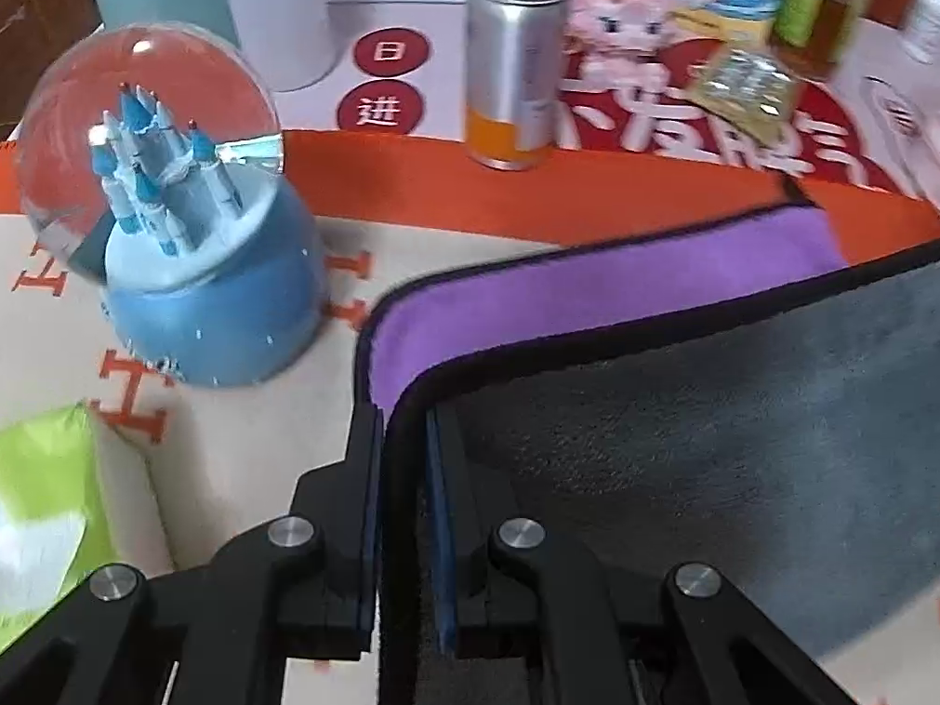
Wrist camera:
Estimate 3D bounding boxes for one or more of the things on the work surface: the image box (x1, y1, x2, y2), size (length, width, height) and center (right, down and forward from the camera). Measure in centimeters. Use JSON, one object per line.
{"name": "blue castle snow globe", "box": [17, 24, 325, 387], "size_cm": [8.4, 7.6, 14.4], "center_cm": [-10.3, -3.9, 19.3]}

